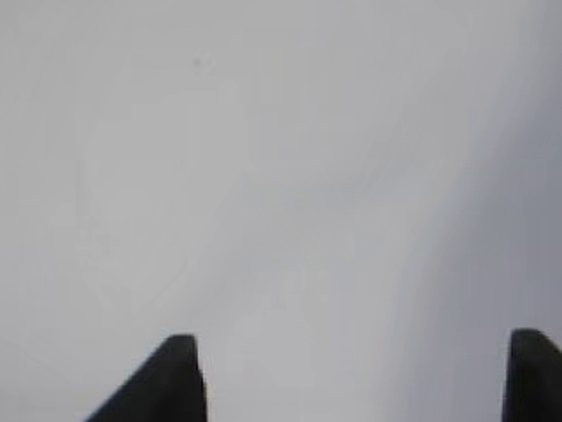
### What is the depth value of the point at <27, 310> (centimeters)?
32.9 cm

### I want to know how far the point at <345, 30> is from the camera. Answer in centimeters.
33.5 cm

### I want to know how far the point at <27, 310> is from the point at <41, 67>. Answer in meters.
0.089 m

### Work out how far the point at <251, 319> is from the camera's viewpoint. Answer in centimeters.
34.9 cm

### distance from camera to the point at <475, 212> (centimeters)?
36.2 cm

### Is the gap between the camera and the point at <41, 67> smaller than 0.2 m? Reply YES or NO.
NO

